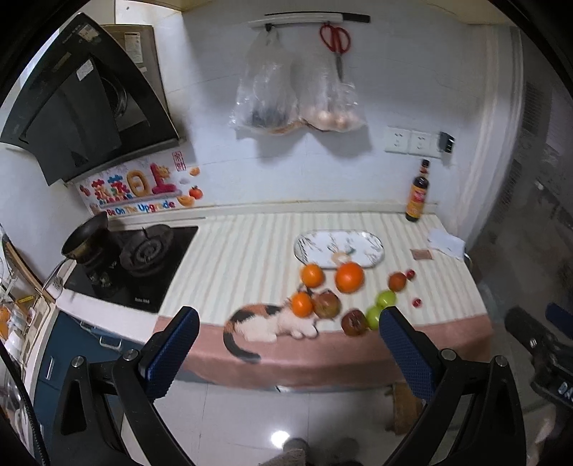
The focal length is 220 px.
Any idea how far the spot at pixel (197,257) is from the spot at pixel (323,349) (m)? -> ~0.505 meters.
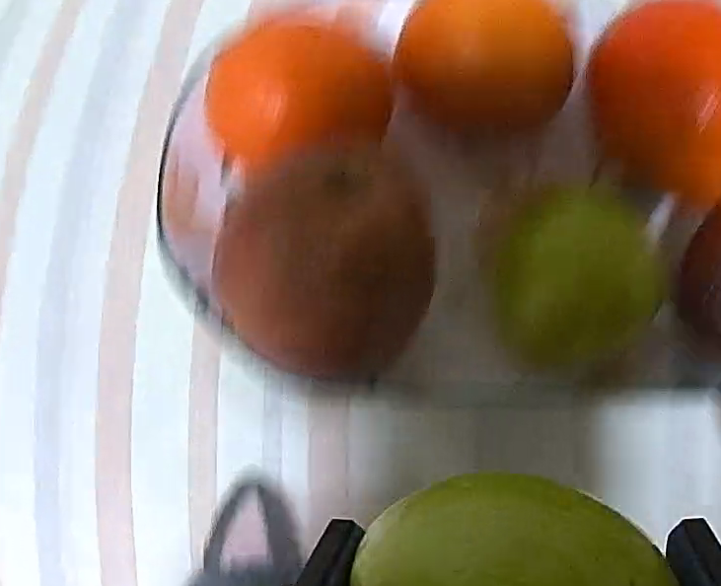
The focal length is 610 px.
Any idea how far the spot at pixel (646,553) is from the spot at pixel (50,87) (m)? -> ~0.303 meters.
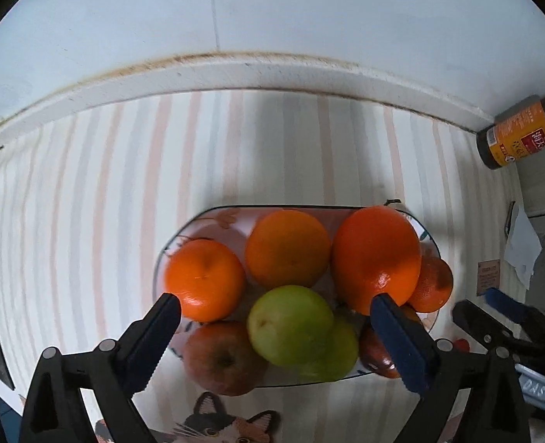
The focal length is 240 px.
Any idea how far the spot at pixel (438,212) is from the spot at pixel (473,251) (m)? -> ~0.090 meters.
